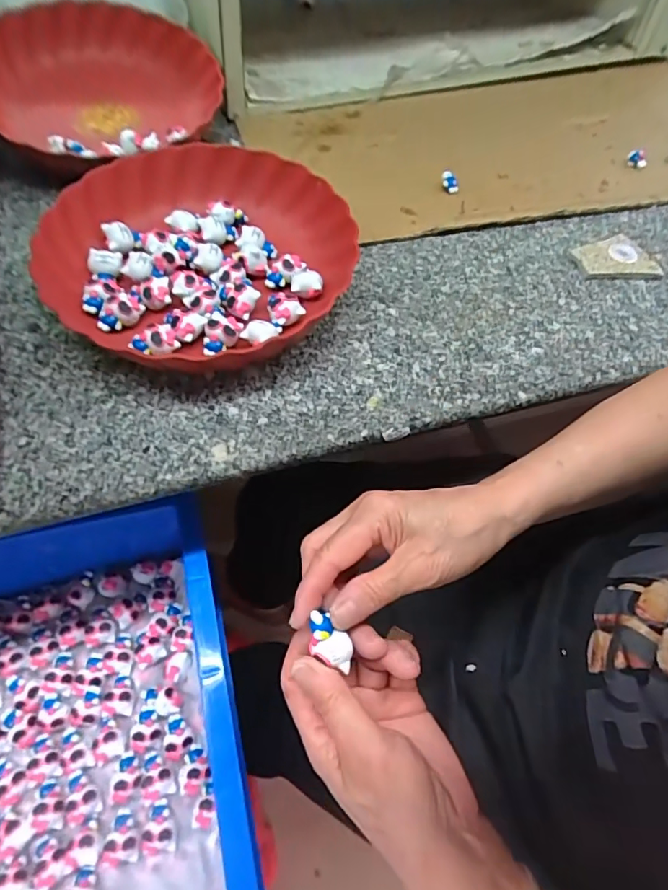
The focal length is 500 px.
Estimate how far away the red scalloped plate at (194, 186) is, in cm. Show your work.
Opposite edges: (30, 252), (360, 252)
Physical size ≈ 27.0 cm
Apparent size = 360 - 30 = 330 px
Distance = focal length · physical size / apparent size = 500 · 27.0 / 330 = 40.9 cm
